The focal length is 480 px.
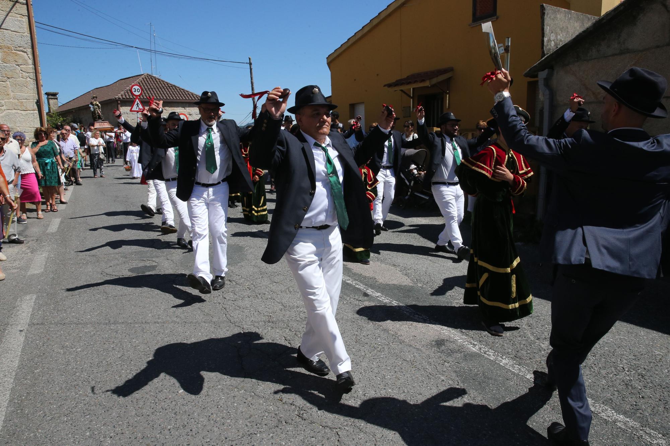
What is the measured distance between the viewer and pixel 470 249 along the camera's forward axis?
15.0 feet

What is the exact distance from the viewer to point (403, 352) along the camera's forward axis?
12.6ft

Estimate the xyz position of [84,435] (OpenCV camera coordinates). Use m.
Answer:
(-1.47, 1.25, 2.82)

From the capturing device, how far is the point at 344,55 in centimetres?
1986

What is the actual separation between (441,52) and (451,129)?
873 centimetres

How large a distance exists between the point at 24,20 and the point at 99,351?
1188 cm

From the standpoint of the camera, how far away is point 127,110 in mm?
43500

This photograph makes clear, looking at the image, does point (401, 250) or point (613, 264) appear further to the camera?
point (401, 250)

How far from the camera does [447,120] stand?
688 centimetres

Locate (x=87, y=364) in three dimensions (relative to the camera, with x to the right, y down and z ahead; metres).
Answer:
(-1.90, 1.08, 3.69)

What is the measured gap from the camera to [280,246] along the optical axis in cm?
314

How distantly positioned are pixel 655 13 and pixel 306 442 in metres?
6.99

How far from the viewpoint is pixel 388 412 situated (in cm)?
302

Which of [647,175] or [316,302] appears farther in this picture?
[316,302]

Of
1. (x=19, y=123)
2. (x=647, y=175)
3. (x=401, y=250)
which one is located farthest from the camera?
(x=19, y=123)

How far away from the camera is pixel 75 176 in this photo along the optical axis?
18.2 m

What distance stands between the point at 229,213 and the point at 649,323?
807 centimetres

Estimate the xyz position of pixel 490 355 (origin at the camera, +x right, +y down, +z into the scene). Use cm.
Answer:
(123, 105, 379)

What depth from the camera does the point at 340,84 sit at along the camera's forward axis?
67.2ft

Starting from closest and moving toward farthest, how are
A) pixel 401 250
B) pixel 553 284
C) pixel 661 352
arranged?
pixel 553 284 → pixel 661 352 → pixel 401 250

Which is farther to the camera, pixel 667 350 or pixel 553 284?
pixel 667 350

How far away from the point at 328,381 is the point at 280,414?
514 millimetres

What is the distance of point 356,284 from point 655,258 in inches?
139
